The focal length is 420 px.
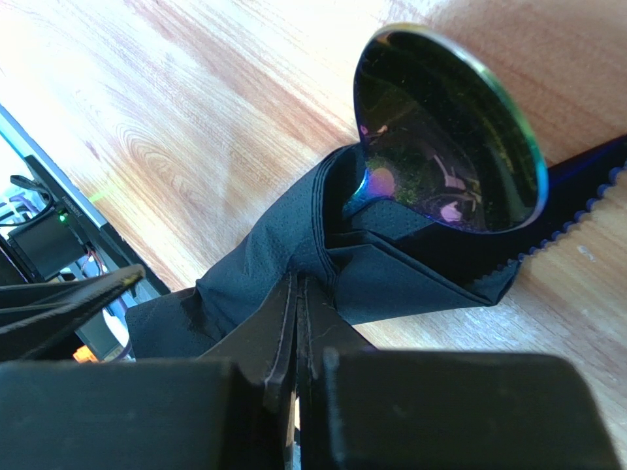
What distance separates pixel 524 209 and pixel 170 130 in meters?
0.148

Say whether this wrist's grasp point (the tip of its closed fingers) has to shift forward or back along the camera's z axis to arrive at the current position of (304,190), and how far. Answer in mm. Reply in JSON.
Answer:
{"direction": "back", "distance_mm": 29}

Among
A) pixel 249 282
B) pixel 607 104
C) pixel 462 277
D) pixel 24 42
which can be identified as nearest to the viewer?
pixel 607 104

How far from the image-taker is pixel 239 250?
0.556 ft

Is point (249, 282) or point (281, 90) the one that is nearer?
point (281, 90)

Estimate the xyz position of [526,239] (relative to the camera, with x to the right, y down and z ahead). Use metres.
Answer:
(0.042, 0.001, 0.085)

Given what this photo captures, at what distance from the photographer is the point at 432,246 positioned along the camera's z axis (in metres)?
0.103

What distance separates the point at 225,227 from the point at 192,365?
165 mm

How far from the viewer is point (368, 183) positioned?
0.104 m

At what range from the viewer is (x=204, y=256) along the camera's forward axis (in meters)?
0.243

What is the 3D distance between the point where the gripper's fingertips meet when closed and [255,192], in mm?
37

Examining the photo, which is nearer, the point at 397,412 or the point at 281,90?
the point at 397,412

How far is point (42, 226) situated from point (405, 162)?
1.480 ft

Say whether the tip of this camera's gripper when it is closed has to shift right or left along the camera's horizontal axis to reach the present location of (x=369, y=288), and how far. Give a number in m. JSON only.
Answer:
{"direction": "right", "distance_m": 0.022}

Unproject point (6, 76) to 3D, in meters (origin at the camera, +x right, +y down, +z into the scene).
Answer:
(-0.262, -0.135, 0.345)

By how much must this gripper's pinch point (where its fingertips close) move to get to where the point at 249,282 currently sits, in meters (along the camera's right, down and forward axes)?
(-0.018, 0.002, 0.010)

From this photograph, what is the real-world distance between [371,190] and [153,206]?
191mm

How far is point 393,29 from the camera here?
7.8cm

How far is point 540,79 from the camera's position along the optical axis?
0.069 m

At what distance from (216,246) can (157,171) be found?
0.165 ft

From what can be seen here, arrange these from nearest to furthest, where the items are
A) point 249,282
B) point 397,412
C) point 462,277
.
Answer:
point 397,412
point 462,277
point 249,282

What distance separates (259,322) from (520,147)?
0.065 metres

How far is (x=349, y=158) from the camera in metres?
0.107

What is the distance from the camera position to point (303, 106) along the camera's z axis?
0.111m

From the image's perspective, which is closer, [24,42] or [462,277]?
[462,277]

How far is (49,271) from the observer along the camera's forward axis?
430 mm

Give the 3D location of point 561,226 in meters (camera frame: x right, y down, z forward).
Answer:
(0.045, -0.001, 0.078)
